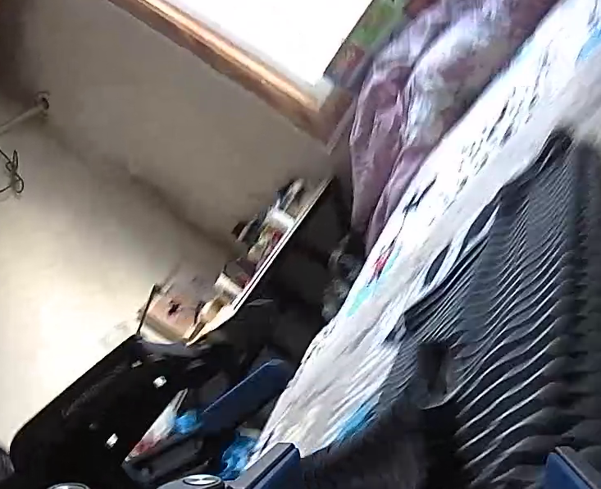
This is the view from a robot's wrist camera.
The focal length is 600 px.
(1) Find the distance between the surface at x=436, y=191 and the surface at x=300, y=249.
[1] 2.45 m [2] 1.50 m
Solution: 2
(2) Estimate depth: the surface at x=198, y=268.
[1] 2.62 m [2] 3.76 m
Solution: 1
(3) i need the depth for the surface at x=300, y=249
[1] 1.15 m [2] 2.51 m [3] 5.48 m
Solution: 2
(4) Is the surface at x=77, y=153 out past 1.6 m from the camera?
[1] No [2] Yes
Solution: 2
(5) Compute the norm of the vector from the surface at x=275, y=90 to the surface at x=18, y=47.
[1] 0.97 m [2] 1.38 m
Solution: 2
